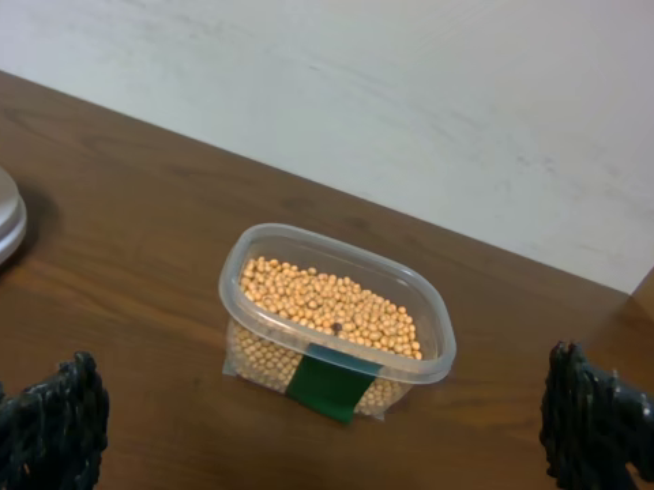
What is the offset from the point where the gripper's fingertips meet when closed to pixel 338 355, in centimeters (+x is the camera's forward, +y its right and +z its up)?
(16.0, 0.9, -3.0)

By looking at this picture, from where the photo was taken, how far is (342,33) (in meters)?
0.53

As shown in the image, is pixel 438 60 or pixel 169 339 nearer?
pixel 169 339

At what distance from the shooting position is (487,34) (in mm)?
535

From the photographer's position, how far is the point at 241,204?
0.49 m

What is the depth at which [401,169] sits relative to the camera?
61.9 centimetres

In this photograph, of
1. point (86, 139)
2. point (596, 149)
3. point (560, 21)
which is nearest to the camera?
point (86, 139)

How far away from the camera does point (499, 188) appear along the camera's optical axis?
63.4cm

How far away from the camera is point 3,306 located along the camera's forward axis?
0.28 metres

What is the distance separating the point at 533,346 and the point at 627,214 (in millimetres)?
330

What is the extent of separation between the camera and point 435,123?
588mm

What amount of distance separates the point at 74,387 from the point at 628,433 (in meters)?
0.10

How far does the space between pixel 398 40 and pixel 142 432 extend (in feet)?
1.63

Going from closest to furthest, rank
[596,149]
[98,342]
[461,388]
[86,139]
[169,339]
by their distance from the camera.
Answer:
[98,342], [169,339], [461,388], [86,139], [596,149]

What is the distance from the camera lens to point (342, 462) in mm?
270

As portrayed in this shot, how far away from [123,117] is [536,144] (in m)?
0.56

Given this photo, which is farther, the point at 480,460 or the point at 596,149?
the point at 596,149

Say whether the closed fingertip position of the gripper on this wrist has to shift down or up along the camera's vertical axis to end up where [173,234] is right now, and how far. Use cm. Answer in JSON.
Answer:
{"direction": "up", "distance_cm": 4.4}

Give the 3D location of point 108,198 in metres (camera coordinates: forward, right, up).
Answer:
(0.417, -0.210, 0.045)

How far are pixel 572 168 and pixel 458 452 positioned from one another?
47.5 centimetres

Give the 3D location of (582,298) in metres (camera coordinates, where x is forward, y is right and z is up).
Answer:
(0.634, 0.363, -0.077)

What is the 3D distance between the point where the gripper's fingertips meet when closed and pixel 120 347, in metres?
0.23

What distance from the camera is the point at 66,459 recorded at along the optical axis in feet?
0.27

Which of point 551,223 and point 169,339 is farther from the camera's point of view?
point 551,223

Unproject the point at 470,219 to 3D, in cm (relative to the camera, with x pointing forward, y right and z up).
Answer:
(65.9, 21.2, 3.7)

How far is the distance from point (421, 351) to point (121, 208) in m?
0.30

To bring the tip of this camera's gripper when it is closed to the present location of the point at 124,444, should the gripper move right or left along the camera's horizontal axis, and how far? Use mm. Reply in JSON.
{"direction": "left", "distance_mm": 107}
